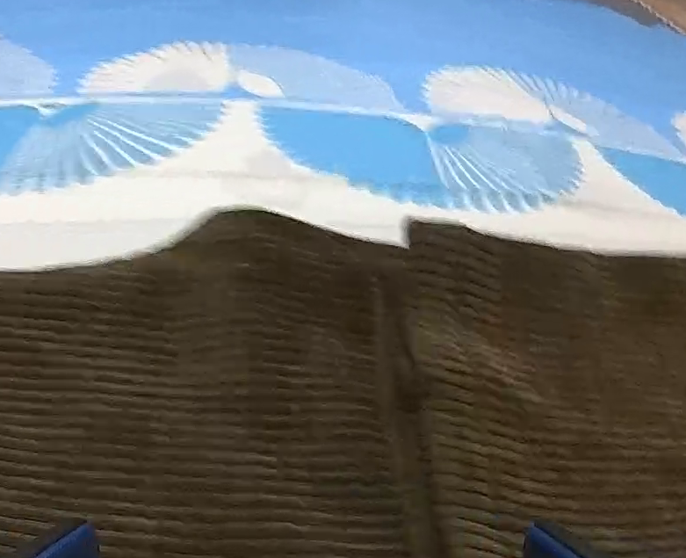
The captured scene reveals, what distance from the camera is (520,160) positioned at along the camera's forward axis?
0.516 meters

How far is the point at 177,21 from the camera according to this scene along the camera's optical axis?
2.304 ft

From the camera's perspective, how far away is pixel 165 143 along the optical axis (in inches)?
17.81

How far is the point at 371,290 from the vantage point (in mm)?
316

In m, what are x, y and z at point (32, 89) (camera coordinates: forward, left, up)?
(0.512, 0.268, 0.175)

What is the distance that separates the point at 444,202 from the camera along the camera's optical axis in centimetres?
43.8

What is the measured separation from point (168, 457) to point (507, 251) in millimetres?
185

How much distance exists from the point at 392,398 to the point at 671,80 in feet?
2.717

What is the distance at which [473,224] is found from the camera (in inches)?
16.59

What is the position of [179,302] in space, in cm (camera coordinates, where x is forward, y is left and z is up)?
(29.2, 7.4, -1.0)

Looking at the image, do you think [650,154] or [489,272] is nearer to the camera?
[489,272]

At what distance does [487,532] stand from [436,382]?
65 millimetres

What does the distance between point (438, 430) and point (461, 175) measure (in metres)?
0.276

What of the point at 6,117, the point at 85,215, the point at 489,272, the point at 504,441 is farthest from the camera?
the point at 6,117

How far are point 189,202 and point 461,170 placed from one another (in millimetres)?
205

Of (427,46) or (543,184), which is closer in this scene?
(543,184)

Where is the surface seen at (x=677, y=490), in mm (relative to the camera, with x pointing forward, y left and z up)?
(234, -139, -83)

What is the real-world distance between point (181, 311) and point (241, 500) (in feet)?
0.329

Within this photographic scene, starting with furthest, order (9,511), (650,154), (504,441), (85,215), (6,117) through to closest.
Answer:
1. (650,154)
2. (6,117)
3. (85,215)
4. (504,441)
5. (9,511)

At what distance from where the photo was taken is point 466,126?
0.550m

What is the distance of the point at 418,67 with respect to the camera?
2.166ft

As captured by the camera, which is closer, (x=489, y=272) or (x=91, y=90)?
(x=489, y=272)

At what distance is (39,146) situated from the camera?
434 millimetres
